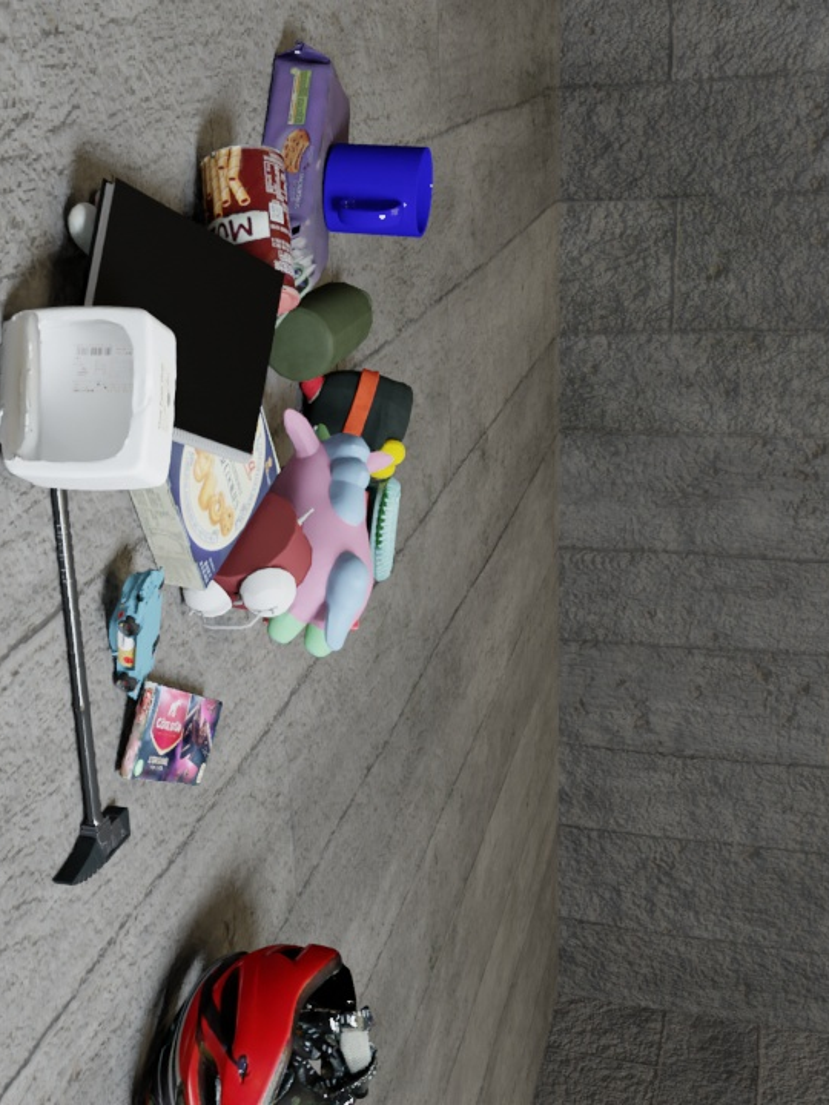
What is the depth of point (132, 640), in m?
1.01
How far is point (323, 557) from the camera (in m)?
1.32
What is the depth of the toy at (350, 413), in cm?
141.7
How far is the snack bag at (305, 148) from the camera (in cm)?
129.6
